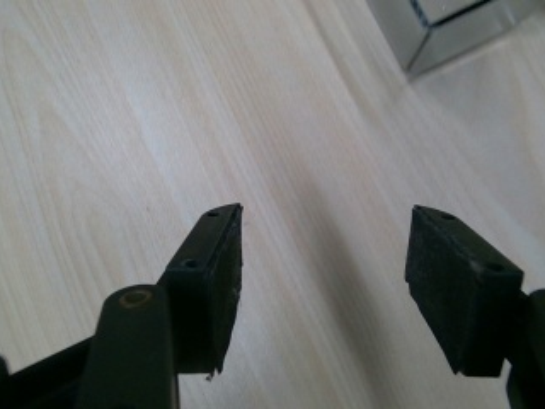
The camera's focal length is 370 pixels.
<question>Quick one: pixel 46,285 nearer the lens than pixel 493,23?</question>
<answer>no</answer>
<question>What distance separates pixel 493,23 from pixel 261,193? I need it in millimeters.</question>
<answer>108 mm</answer>
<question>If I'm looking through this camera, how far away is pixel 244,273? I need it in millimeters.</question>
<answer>159 mm</answer>
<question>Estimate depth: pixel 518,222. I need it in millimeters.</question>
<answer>147 mm</answer>
